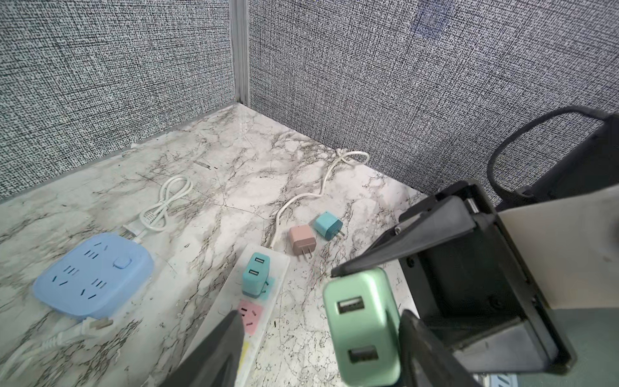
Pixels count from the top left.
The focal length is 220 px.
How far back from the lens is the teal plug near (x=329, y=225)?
0.421 metres
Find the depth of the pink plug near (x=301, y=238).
0.387 metres
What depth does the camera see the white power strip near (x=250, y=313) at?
0.286 metres
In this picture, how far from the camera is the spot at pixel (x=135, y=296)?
0.298 metres
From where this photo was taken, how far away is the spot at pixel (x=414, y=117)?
0.576 metres
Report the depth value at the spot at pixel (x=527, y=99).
0.464 metres
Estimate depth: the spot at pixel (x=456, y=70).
0.490 metres
